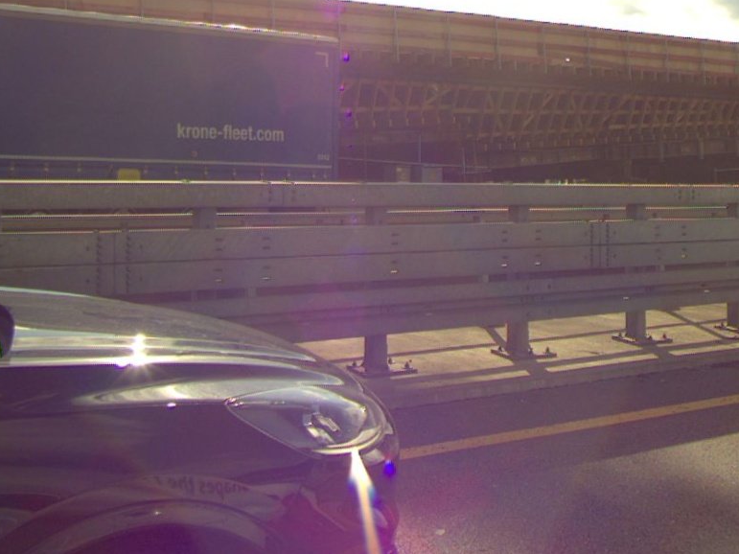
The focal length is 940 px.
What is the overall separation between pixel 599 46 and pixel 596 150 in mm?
4973

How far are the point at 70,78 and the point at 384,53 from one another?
1204cm

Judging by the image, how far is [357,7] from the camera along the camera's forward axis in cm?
2488

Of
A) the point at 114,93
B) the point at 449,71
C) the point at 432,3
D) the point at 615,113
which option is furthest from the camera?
the point at 615,113

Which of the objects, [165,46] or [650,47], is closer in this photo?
[165,46]

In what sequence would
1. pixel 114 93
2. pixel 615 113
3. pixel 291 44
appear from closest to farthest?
pixel 114 93 → pixel 291 44 → pixel 615 113

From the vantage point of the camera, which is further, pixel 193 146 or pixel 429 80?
pixel 429 80

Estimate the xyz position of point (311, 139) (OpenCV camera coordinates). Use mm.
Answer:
(-1109, -2543, 17985)

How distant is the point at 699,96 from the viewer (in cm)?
3781

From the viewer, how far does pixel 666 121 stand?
115 ft

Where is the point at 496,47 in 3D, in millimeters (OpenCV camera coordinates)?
(3777, -6518, 27447)

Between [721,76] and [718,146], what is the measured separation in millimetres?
11575

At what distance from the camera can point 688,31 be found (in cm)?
3207

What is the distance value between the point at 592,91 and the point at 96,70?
75.2ft

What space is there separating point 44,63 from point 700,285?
11256mm

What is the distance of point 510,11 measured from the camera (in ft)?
91.3

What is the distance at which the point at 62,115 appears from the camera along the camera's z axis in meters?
15.5

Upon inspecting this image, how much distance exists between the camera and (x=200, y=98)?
16700 millimetres

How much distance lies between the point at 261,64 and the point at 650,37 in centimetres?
1823

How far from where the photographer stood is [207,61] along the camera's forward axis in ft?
54.7

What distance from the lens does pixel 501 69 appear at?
1138 inches

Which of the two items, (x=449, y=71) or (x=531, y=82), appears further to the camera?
(x=531, y=82)

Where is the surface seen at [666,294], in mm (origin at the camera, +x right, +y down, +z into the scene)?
(2549, 134, 8217)
